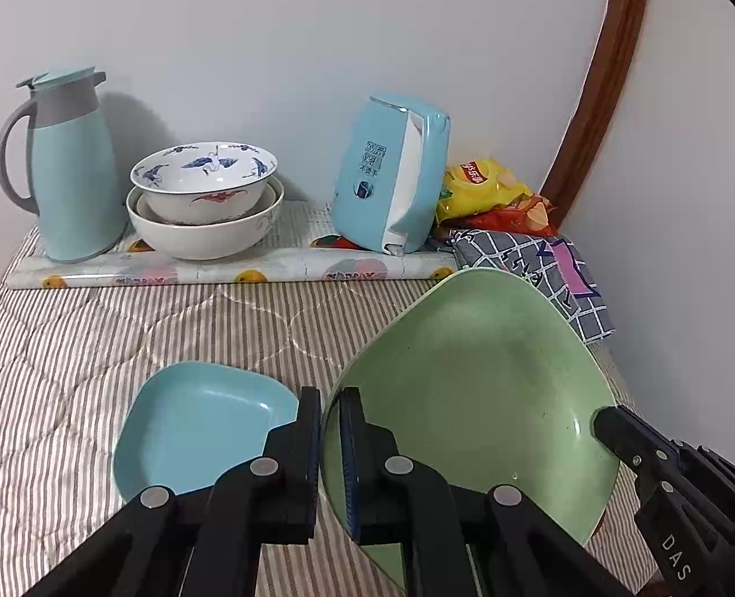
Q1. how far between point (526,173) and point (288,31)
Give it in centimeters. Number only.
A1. 53.4

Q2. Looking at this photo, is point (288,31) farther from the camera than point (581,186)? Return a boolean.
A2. false

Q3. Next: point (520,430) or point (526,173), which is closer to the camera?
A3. point (520,430)

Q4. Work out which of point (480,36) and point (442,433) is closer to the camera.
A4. point (442,433)

